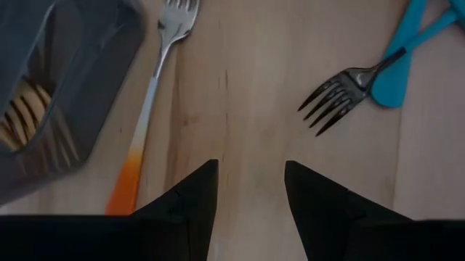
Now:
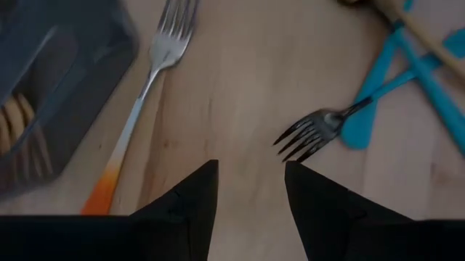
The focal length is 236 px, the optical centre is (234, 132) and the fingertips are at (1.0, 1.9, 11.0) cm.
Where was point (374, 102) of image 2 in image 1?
[408, 54]
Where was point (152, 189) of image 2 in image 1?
[176, 171]
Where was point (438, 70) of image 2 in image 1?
out of view
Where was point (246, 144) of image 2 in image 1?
[269, 113]
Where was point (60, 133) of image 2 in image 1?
[81, 119]
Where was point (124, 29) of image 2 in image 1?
[130, 5]
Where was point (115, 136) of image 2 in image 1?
[134, 119]
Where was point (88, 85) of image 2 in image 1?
[101, 68]
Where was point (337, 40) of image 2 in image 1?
out of view
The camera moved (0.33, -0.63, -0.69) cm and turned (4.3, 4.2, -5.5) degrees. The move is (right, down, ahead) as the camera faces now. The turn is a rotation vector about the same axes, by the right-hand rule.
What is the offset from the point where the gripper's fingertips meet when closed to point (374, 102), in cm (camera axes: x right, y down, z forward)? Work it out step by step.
Same point in image 1: (408, 54)
Lens distortion: small
Corrected for the turn = (408, 54) rotated by (-4.3, -4.2, 5.5) degrees = (385, 91)
Shift in x = 385 − 374 = 11 px
Pixels from centre = 385 − 234 = 151 px
Depth = (focal length × move right − pixels from centre × move ahead) / shift = (236 × 0.33 − 151 × (-0.69)) / 11 = (77.88 − (-104.19)) / 11 = 182.07 / 11 = 16.6 cm
Right of the camera = (x − centre x) × depth / focal length = (374 − 234) × 16.6 / 236 = 9.8 cm
Down from the camera = (y − centre y) × depth / focal length = (102 − 132) × 16.6 / 236 = -2.1 cm
From the fingertips = (right, down, depth) − fingertips = (9.8, -2.1, 16.6) − (1.0, 1.9, 11.0) = (8.8, -4.0, 5.6) cm
Between the fingers? no
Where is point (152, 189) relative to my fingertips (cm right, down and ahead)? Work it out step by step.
Same point in image 1: (176, 171)
Lens distortion: small
Corrected for the turn = (176, 171) rotated by (-4.3, -4.2, 5.5) degrees = (152, 184)
Shift in y = 184 − 189 = -5 px, too small to triangulate
Depth ≈ 13.9 cm
Right of the camera = (x − centre x) × depth / focal length = (152 − 234) × 13.9 / 236 = -4.8 cm
Down from the camera = (y − centre y) × depth / focal length = (189 − 132) × 13.9 / 236 = 3.4 cm
From the fingertips = (right, down, depth) − fingertips = (-4.8, 3.4, 13.9) − (1.0, 1.9, 11.0) = (-5.8, 1.5, 2.9) cm
Between the fingers? no
